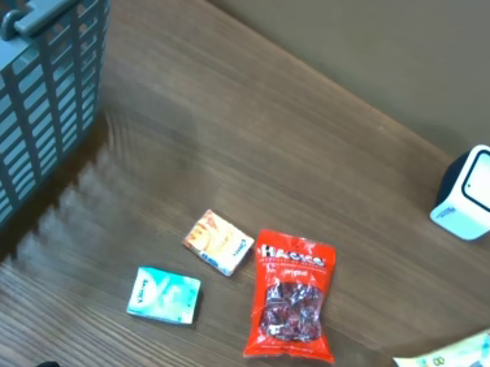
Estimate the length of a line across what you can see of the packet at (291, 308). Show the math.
True size ~ 15.5 cm
Opposite edges: (288, 354), (297, 238)
Apparent size = sqrt((297 - 288)**2 + (354 - 238)**2) = 116 px
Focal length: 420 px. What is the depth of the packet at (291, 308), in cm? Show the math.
Depth = focal length * true size / apparent size = 420 * 15.5 / 116 = 56.1 cm
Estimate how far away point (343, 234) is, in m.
0.62
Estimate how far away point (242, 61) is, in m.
0.66
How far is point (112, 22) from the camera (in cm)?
60.9
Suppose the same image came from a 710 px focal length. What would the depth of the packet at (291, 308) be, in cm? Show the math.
Depth = focal length * true size / apparent size = 710 * 15.5 / 116 = 94.9 cm
